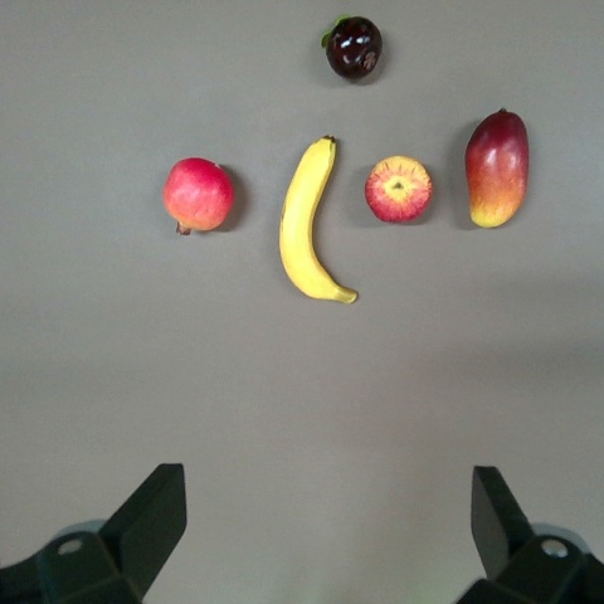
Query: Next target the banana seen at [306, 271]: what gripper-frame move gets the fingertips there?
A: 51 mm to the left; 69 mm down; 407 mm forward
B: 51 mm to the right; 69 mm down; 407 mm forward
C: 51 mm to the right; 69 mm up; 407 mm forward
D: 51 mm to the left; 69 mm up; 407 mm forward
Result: D
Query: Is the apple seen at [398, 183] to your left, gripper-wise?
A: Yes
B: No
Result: B
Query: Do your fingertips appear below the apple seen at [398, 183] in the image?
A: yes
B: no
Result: A
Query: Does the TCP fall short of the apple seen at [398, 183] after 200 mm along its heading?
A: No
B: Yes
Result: B
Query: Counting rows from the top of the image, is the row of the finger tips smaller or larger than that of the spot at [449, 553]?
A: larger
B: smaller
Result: B
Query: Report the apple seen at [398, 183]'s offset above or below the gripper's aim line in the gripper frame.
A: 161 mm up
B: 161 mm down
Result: A
